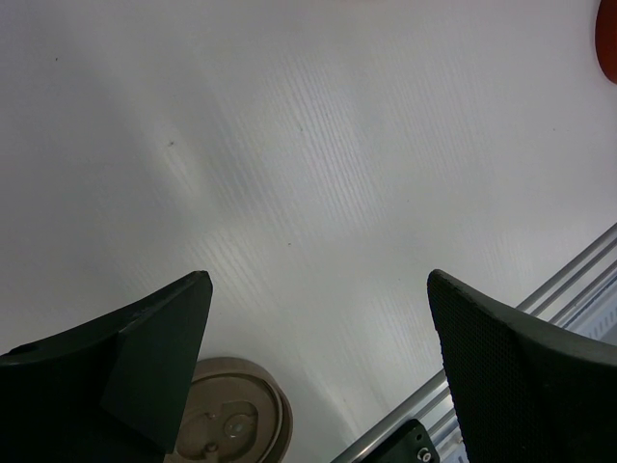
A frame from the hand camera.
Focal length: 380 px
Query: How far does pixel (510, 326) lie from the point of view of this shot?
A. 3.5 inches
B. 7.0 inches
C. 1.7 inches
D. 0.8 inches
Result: A.
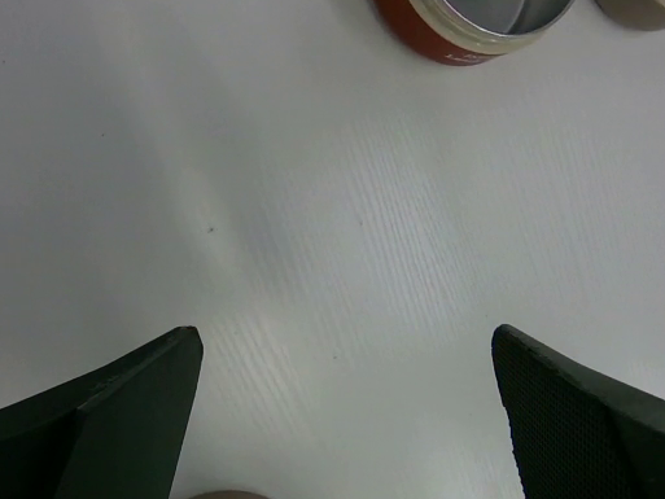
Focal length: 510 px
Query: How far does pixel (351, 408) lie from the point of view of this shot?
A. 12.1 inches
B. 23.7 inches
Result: A.
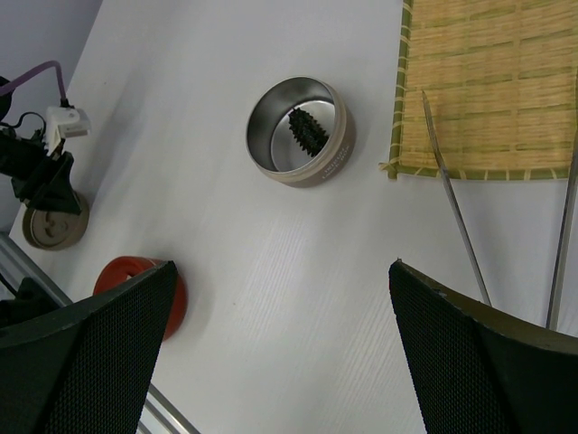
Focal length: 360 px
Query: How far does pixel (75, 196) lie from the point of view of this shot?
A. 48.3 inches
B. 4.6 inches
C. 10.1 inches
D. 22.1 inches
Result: D.
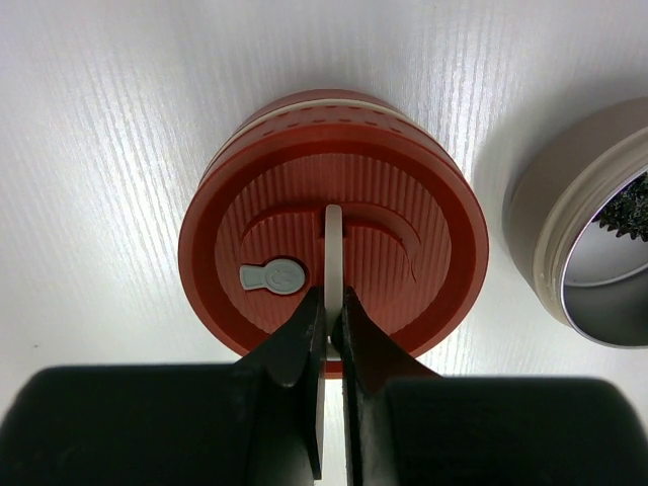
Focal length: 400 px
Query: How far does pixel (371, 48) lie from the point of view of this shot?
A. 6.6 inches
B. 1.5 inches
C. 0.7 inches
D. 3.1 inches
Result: A.
